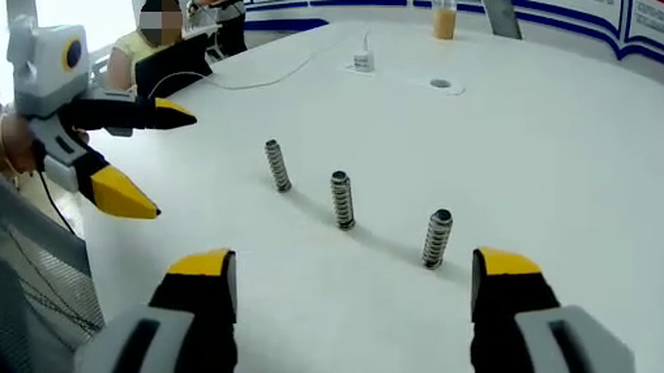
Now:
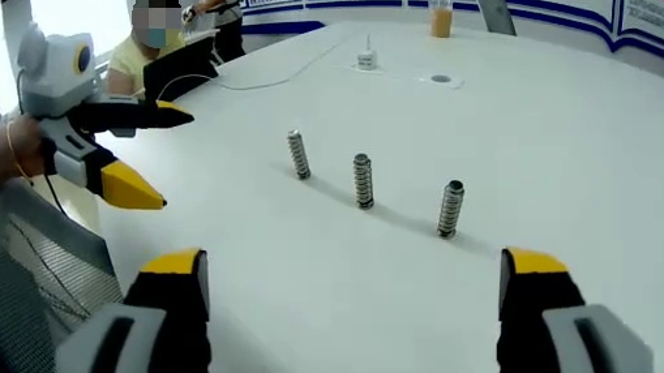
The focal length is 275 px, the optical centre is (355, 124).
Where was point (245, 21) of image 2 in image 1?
[249, 17]
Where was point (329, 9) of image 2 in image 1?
[333, 7]
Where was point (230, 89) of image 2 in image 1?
[222, 88]
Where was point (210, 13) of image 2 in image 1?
[213, 8]
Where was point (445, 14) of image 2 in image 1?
[448, 16]
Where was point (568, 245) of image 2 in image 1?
[566, 280]
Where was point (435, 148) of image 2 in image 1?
[428, 161]
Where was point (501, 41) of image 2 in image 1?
[505, 44]
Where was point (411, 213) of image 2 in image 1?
[394, 236]
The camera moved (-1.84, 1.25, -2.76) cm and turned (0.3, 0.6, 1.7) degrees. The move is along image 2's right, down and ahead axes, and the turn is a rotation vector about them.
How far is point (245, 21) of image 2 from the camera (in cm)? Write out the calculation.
Match in image 1: (249, 17)
Lens distortion: too large to triangulate
Depth: about 371.9 cm
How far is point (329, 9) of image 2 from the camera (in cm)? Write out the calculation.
Match in image 1: (333, 7)
Lens distortion: too large to triangulate
Depth: about 276.5 cm
